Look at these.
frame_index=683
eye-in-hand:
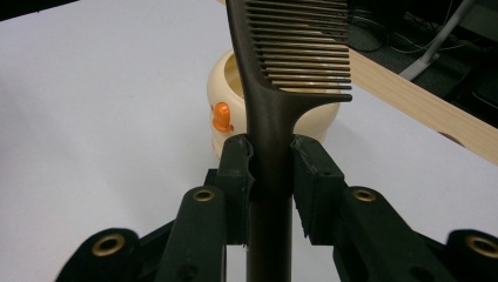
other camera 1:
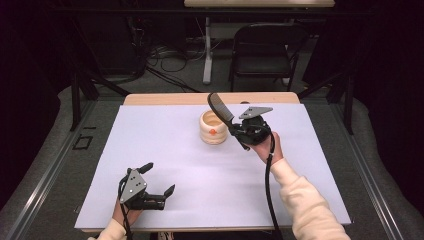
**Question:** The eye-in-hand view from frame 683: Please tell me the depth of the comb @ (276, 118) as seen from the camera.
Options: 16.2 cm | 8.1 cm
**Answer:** 8.1 cm

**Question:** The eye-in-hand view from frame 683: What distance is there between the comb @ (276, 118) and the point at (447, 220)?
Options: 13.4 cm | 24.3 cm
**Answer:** 24.3 cm

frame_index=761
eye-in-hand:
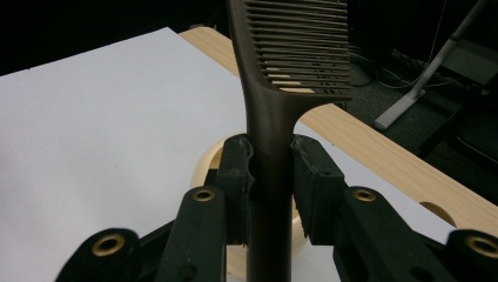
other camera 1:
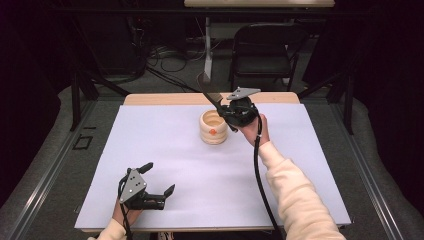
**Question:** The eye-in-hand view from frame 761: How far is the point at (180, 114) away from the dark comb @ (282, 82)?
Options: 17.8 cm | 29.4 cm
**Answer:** 29.4 cm

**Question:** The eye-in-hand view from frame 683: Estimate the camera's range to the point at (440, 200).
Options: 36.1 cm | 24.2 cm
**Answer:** 24.2 cm

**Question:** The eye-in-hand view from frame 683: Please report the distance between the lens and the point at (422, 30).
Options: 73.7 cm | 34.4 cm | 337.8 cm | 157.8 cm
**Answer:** 157.8 cm

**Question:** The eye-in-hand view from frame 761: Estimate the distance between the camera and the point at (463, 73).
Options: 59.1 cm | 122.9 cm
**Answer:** 122.9 cm

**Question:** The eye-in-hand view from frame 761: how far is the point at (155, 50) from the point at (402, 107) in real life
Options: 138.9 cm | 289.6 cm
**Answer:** 138.9 cm

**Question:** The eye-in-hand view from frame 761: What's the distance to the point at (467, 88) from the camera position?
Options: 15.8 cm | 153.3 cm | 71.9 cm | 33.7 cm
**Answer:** 153.3 cm

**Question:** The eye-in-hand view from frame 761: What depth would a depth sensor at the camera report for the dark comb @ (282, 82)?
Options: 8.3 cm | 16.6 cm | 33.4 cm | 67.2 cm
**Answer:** 8.3 cm

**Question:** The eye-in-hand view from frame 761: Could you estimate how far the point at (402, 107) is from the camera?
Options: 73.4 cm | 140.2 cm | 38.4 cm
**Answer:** 140.2 cm

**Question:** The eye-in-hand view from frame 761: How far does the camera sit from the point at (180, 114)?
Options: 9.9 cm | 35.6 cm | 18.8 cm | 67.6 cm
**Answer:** 35.6 cm

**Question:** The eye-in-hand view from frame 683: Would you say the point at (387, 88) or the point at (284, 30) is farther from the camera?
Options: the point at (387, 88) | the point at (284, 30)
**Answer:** the point at (387, 88)

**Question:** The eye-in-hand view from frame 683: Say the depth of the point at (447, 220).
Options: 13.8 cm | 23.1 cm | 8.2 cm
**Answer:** 23.1 cm

